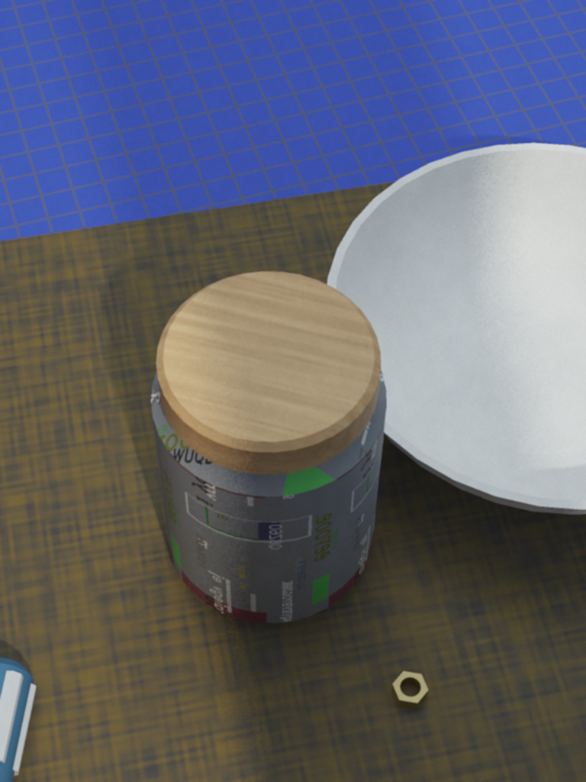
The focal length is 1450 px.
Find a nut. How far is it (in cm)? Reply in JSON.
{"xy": [414, 681], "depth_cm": 44.9}
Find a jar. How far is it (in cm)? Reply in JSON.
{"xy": [269, 444], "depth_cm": 38.0}
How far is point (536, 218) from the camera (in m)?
0.535
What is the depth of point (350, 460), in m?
0.399
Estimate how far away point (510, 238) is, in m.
0.536
